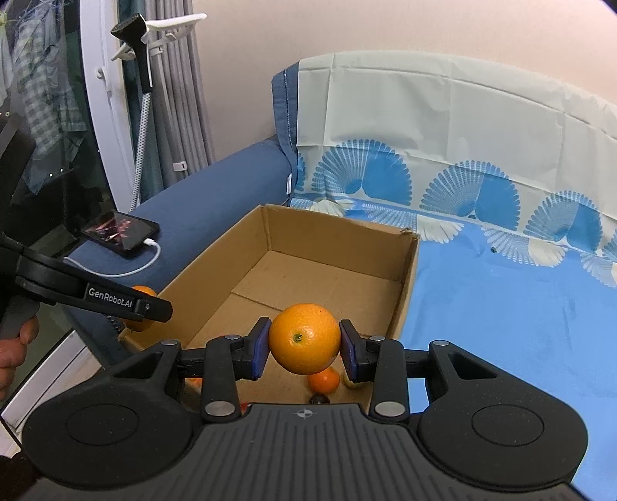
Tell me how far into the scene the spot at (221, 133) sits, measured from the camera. 41.6 inches
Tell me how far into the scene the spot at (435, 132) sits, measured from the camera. 23.6 inches
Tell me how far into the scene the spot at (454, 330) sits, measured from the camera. 16.3 inches
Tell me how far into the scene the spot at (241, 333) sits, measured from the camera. 16.1 inches
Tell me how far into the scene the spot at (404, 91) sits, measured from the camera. 23.0 inches
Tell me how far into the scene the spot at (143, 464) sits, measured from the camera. 1.4 inches
